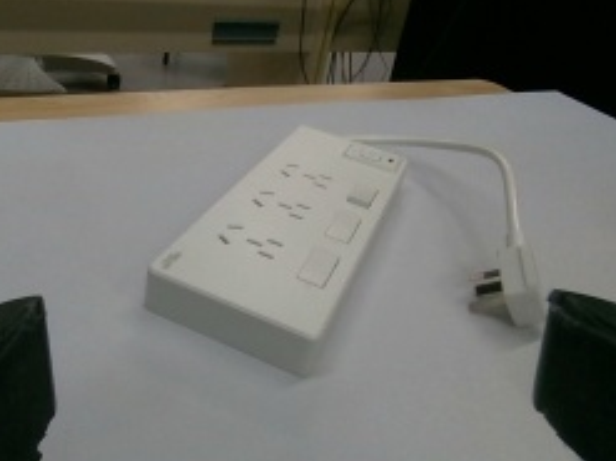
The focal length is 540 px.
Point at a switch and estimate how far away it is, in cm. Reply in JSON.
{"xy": [315, 272], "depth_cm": 26.6}
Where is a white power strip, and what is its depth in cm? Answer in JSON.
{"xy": [250, 277], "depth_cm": 25.5}
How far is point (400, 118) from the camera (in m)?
0.511
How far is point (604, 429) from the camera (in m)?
0.078
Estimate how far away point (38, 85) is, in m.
1.735
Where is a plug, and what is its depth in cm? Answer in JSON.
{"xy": [507, 285], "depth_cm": 27.4}
